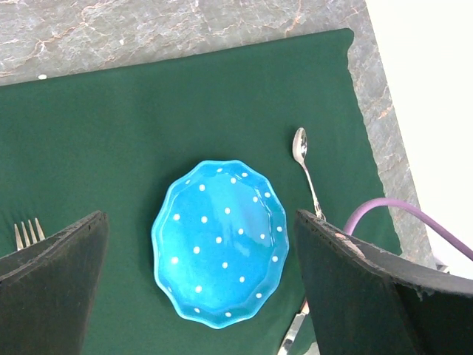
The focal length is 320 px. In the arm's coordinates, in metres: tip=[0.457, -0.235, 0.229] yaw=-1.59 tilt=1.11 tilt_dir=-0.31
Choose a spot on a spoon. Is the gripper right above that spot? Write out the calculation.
Spoon: pixel (299, 142)
Where the gripper would land: (100, 223)
Error right in the image ≈ 0.285 m
Error up in the image ≈ 0.120 m
Image right, in the arm's axes = (cos(yaw), sin(yaw)) = (cos(-1.59), sin(-1.59)) = (-0.019, -1.000)
Image up, in the arm's axes = (-sin(yaw), cos(yaw)) = (1.000, -0.019)
Move = error right × image right + error up × image up = 0.285 × (-0.019, -1.000) + 0.120 × (1.000, -0.019) = (0.115, -0.287) m
Target = tip + move = (0.457, -0.235) + (0.115, -0.287) = (0.572, -0.522) m
Distance to move = √(0.115² + (-0.287)²) = 0.309 m
Lined up (within 0.02 m)? 0.309 ≥ 0.02, so no
